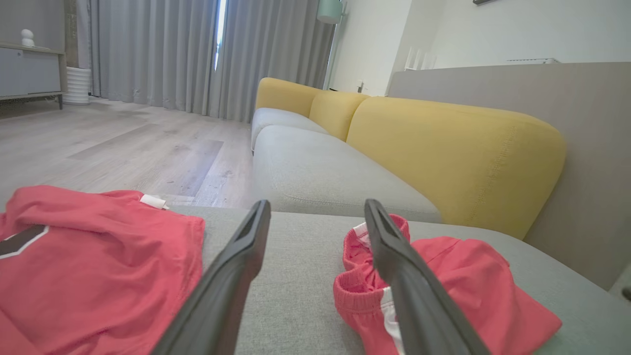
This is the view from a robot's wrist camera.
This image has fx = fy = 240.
Looking at this photo, is the jersey @ (94, 266) farther from the camera than the shorts @ (483, 286)?
A: No B: Yes
A
Looking at this photo, is point (103, 333) farther from the camera than point (268, 282)?
A: Yes B: No
B
Looking at this photo, is point (98, 266) farther from the camera than point (55, 333)?
A: Yes B: No
A
Looking at this photo, is point (354, 89) farther from the camera than point (251, 19)?
A: No B: Yes
A
